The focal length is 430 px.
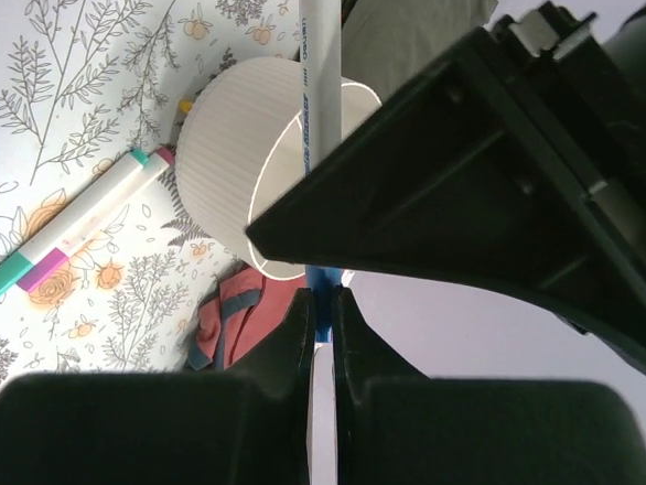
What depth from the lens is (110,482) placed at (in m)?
0.030

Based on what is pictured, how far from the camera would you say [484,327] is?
2.052ft

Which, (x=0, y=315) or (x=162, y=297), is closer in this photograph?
(x=0, y=315)

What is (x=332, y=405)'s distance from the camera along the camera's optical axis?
0.043 meters

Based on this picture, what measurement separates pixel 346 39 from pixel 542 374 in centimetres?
50.1

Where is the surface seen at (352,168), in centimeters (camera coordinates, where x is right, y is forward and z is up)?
(0.8, 12.0, 2.1)

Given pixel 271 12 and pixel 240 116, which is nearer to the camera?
pixel 240 116

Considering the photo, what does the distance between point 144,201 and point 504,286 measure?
0.874ft

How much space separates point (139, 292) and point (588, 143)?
327 mm

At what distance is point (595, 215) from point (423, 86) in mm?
52

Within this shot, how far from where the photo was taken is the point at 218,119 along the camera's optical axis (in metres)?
0.266

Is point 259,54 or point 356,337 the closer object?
point 356,337

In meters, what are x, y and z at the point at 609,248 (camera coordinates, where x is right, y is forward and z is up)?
(0.067, 0.100, -0.001)

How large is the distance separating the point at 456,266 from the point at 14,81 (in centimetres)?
23.0

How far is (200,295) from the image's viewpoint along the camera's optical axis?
0.408m

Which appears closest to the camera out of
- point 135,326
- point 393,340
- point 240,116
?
point 240,116

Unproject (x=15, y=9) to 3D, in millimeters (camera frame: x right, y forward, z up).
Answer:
(-143, 202, 109)

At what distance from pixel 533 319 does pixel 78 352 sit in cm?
54.6

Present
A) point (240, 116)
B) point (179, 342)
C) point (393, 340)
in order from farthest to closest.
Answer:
point (393, 340) → point (179, 342) → point (240, 116)

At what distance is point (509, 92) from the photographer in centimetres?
10.0

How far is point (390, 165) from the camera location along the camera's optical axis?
11.8 centimetres

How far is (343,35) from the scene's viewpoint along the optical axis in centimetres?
36.1

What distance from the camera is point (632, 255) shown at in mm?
103
